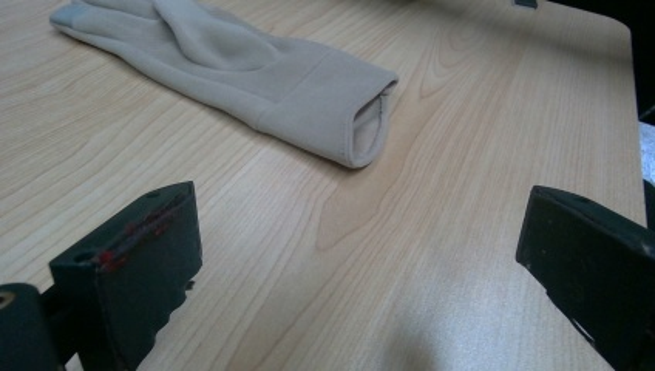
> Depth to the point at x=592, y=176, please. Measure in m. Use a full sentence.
Along the camera's viewing axis, the point at x=592, y=176 is 0.177 metres out.
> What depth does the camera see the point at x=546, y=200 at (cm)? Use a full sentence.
The distance from the camera to the point at x=546, y=200 is 7.8 centimetres.
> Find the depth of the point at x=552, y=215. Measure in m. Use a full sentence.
From the lens, the point at x=552, y=215 is about 0.077 metres away.
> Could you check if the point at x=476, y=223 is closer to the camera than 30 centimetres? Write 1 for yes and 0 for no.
1
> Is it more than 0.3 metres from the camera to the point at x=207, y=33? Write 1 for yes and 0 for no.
0
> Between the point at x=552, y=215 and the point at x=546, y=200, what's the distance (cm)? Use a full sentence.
The vector from the point at x=552, y=215 to the point at x=546, y=200 has a length of 0.4 centimetres.
